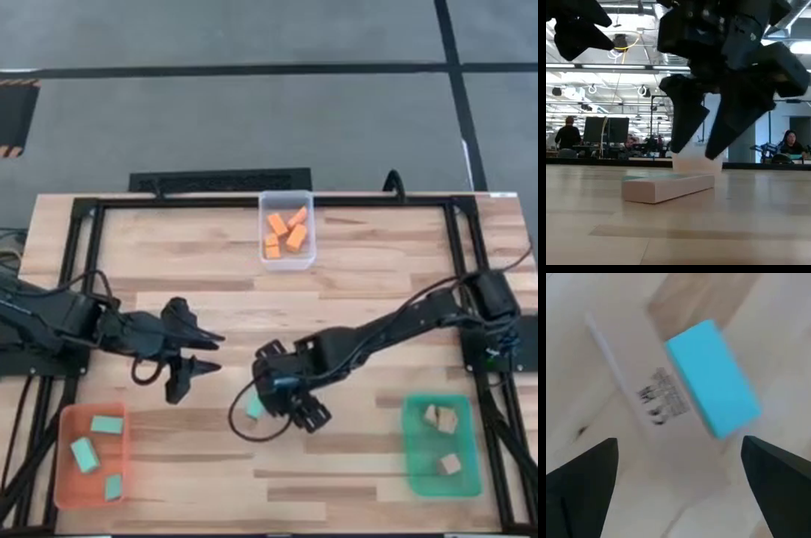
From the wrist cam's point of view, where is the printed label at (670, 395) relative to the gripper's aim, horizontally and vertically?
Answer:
Adjust 0.3 cm to the left and 1.3 cm up.
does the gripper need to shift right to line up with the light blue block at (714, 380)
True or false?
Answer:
true
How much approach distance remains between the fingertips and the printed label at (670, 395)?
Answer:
The printed label at (670, 395) is 3.7 cm ahead.
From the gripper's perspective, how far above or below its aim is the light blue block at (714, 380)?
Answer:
2.3 cm up relative to the gripper axis.
